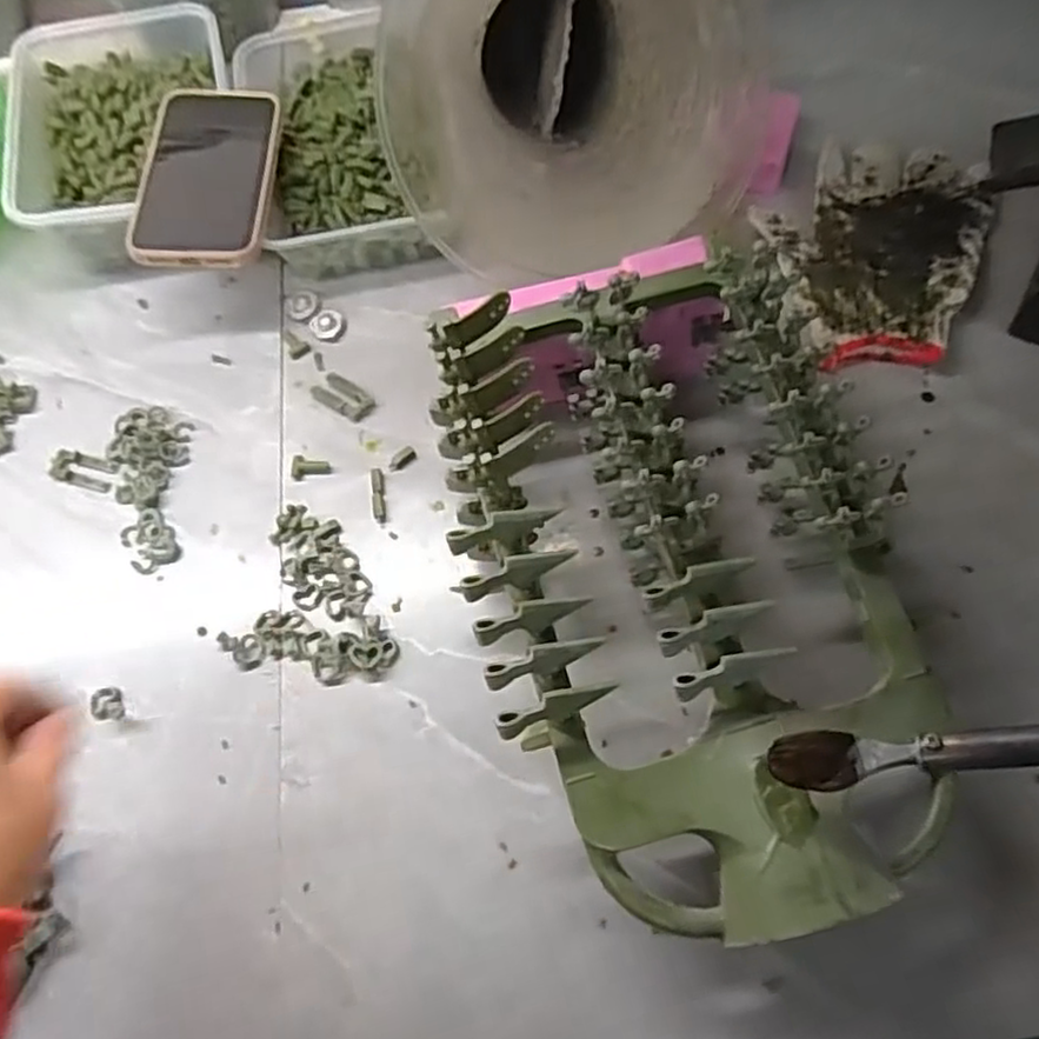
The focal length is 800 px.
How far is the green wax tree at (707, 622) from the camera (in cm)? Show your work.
Endpoints: (567, 284), (806, 933)
Physical size ≈ 34.5 cm
Size in the image = √((806 - 567)² + (933 - 284)²) = 692 px
Distance = focal length · physical size / size in the image = 800 · 34.5 / 692 = 39.9 cm
